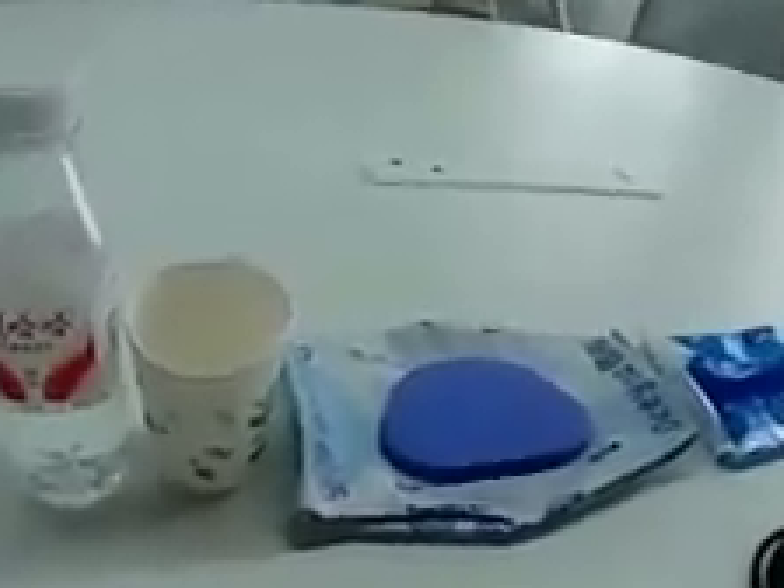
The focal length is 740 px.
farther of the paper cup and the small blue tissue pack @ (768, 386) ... the small blue tissue pack
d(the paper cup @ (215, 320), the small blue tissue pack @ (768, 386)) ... 32.6 cm
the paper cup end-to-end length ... 9.4 cm
